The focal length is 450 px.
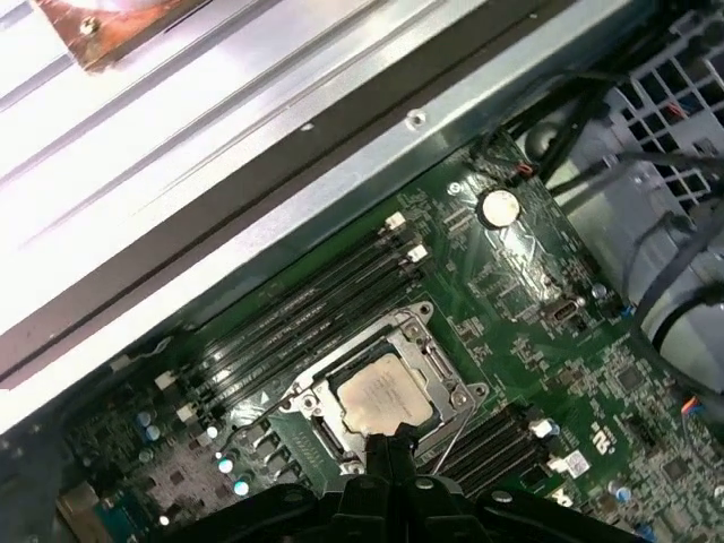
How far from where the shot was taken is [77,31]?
27.2 centimetres

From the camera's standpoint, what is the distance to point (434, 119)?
4.06 inches

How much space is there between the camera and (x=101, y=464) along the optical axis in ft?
0.816

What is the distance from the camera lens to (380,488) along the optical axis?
0.348 feet

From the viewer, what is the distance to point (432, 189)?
10.08 inches

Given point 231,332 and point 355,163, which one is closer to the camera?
point 355,163

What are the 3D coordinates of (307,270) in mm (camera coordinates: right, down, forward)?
(-30, -4, 254)

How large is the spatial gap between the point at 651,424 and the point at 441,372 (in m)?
0.129

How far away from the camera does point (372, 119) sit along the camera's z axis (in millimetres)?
102

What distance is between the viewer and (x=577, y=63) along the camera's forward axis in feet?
0.796

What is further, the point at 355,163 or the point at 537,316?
the point at 537,316

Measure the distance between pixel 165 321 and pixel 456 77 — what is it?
0.089 metres

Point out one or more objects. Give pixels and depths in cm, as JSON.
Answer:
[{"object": "cpu", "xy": [386, 396], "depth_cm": 24.8}]

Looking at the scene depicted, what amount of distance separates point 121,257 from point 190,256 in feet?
0.050

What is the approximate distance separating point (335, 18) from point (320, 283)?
166 mm

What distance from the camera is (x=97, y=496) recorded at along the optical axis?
228mm

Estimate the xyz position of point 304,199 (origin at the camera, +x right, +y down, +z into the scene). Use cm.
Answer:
(-1.3, -1.8, 10.2)

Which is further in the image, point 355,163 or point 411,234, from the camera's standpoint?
point 411,234
